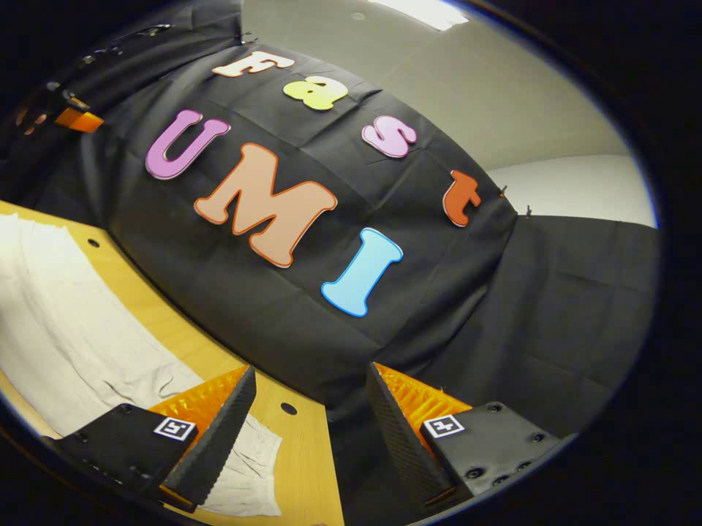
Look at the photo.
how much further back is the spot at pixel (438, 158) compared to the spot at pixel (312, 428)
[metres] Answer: 0.308
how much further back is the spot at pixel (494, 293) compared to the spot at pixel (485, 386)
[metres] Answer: 0.230
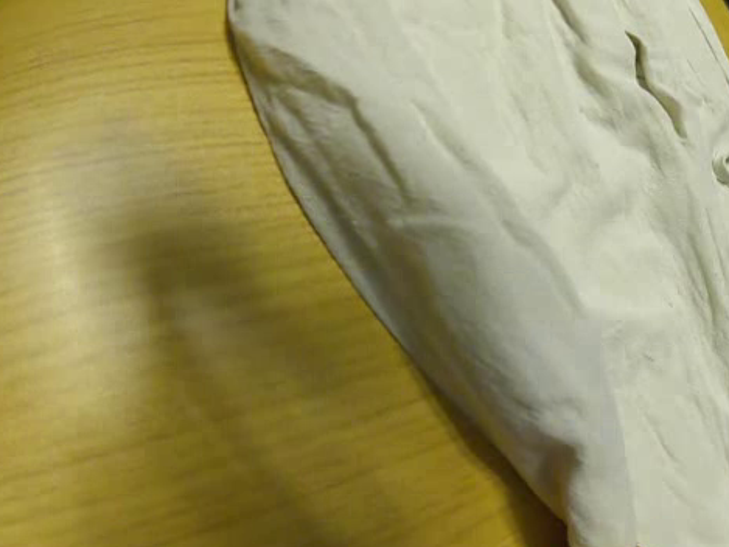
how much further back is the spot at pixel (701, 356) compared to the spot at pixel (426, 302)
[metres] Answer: 0.040
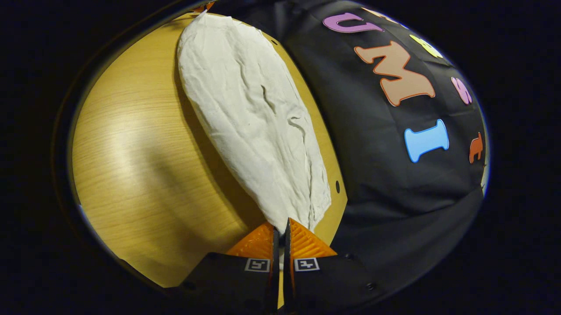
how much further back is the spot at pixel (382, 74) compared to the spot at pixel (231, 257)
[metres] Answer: 0.292
